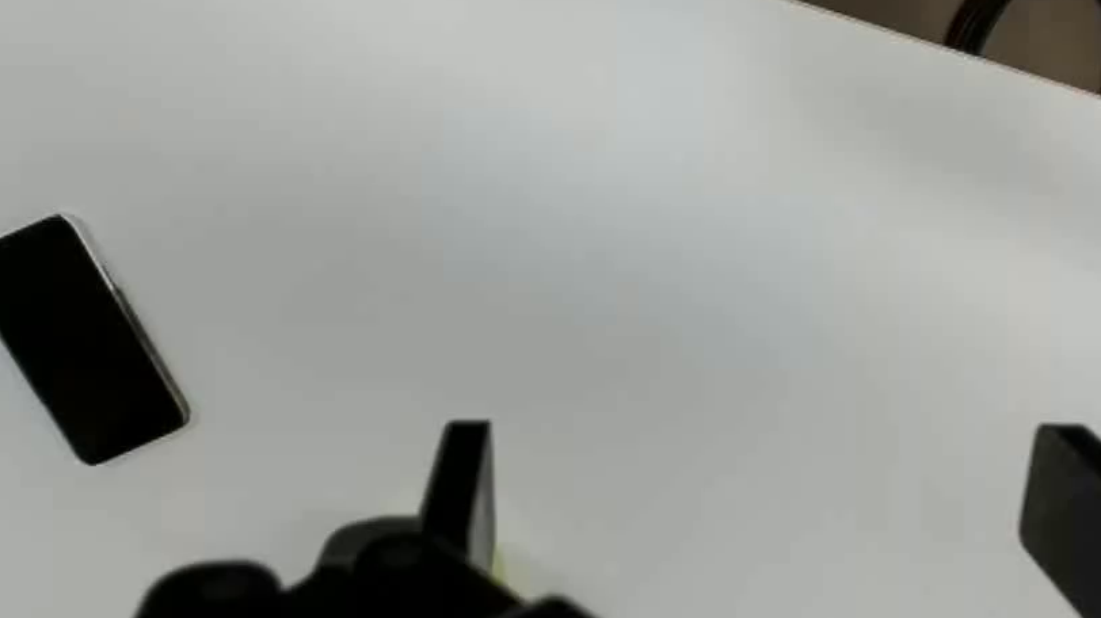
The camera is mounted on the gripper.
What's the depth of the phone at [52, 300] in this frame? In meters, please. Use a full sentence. The z-distance from the camera to the phone at [52, 300] is 0.591 m.
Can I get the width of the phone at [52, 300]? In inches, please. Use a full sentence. The real-world width of the phone at [52, 300] is close to 3.0 in.
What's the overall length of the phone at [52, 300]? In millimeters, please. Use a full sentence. The estimate for the length of the phone at [52, 300] is 146 mm.
